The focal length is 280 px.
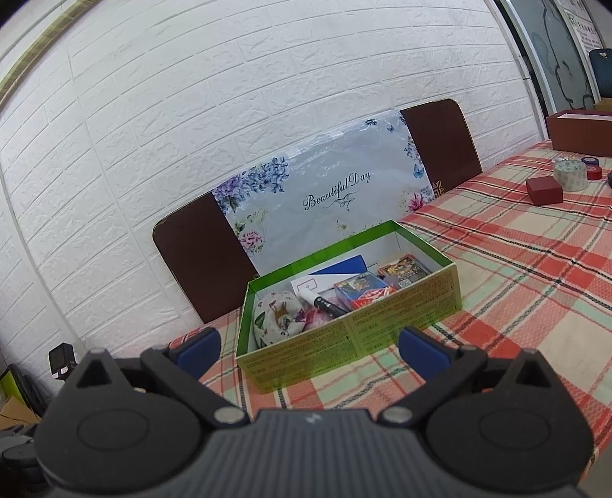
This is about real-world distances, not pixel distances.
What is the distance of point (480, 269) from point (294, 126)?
18.26 inches

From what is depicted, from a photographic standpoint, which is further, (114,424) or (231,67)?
(231,67)

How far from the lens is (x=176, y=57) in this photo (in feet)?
1.485

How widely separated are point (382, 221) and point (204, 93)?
495 millimetres

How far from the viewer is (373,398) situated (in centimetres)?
25.6

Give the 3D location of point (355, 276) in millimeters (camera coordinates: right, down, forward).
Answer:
(60, 17, 410)

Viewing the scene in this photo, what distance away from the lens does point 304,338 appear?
297 mm

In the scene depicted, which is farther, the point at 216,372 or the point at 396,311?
the point at 216,372

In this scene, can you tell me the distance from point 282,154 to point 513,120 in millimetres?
809

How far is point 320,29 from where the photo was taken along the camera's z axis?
511 millimetres

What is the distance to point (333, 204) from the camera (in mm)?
605

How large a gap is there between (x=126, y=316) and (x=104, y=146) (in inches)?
15.78

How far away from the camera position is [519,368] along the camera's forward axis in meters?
0.066

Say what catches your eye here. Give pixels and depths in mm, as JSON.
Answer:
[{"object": "green box", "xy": [401, 318], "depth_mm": 303}, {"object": "red box", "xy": [544, 190], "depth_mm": 390}]

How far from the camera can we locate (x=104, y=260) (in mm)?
527

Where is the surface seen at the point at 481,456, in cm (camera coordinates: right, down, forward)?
(3.2, 3.6, 3.8)

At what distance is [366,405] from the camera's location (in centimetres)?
25.2

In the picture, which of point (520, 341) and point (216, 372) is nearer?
point (520, 341)
